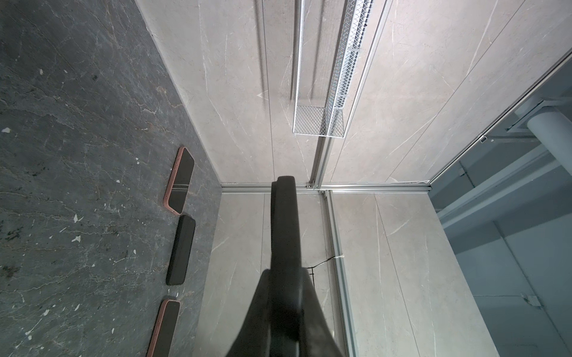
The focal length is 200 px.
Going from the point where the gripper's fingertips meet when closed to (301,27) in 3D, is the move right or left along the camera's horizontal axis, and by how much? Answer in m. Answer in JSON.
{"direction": "right", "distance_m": 0.025}

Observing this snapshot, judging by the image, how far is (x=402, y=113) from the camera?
60.0 cm

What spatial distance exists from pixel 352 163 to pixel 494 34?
1.578 ft

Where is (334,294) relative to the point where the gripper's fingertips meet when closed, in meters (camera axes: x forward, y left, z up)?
(0.613, -0.173, -0.360)

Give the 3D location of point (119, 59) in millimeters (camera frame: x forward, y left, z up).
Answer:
(316, 263, 165)

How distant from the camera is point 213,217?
2.489 ft

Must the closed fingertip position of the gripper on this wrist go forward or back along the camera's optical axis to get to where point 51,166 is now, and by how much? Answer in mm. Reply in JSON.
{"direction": "forward", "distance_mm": 127}

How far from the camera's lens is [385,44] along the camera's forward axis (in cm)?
44.3

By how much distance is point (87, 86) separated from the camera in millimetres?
264

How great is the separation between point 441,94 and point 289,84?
41.7cm

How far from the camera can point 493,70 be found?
492mm

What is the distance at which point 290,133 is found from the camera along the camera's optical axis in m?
0.662

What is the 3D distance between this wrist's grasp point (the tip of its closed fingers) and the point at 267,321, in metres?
0.032

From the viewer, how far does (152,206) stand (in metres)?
0.398

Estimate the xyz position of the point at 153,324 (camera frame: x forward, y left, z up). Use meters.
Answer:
(0.402, 0.264, -0.289)

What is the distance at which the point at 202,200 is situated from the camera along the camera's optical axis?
0.645m

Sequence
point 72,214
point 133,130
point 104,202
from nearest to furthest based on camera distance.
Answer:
point 72,214 → point 104,202 → point 133,130

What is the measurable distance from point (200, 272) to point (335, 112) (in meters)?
0.608

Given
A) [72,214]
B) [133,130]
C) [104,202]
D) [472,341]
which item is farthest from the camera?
[472,341]

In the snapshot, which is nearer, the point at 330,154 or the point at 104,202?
the point at 104,202

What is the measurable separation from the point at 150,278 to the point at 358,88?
0.618m

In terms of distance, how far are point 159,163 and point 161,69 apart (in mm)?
188

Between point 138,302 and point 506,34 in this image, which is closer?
point 138,302

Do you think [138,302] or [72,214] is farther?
[138,302]

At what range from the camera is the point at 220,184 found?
82.9cm

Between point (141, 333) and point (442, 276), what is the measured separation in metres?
0.931

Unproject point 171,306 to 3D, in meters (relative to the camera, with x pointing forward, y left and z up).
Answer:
(0.447, 0.254, -0.286)
